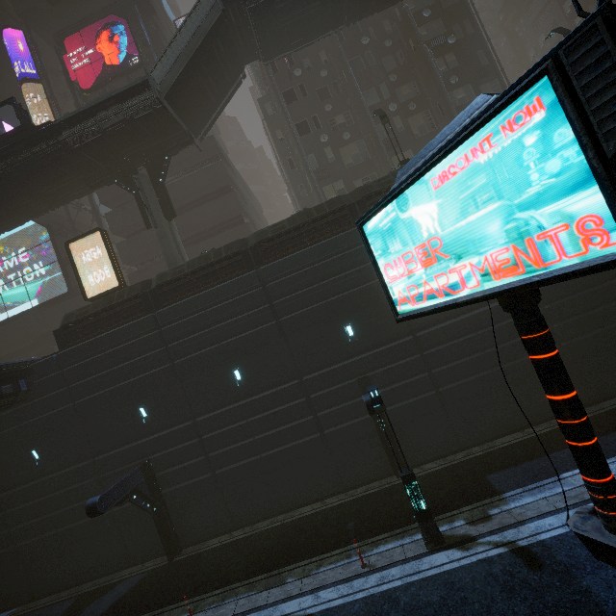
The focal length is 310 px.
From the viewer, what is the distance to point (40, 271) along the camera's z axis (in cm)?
2830

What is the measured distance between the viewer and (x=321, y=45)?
27.2 metres

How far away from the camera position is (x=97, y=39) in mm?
26719

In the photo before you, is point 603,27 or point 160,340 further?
point 160,340

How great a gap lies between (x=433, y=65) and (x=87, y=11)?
3322 cm

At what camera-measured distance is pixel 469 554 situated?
9344mm

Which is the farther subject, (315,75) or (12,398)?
(315,75)

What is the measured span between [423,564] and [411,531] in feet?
4.83

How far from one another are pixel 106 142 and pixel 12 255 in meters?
18.7

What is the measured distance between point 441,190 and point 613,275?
16842 millimetres

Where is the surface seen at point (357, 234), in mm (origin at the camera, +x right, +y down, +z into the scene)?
(2458, -3651, 15273)

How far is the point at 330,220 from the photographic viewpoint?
16.0 meters

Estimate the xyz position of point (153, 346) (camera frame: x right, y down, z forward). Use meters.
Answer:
(-8.10, 2.04, 16.14)

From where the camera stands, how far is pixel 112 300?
17.2m

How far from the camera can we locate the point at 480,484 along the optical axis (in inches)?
474

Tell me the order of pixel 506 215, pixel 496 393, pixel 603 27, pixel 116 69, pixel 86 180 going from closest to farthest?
pixel 603 27 < pixel 506 215 < pixel 496 393 < pixel 86 180 < pixel 116 69

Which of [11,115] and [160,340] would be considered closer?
[160,340]

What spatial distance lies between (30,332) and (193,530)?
25.3 meters

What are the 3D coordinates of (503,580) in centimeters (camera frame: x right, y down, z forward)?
(523, 729, 823)

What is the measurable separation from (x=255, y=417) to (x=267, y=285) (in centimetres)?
671

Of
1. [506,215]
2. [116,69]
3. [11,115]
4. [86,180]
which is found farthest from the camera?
[11,115]

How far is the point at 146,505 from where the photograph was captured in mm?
14953

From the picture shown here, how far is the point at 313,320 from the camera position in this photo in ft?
50.5
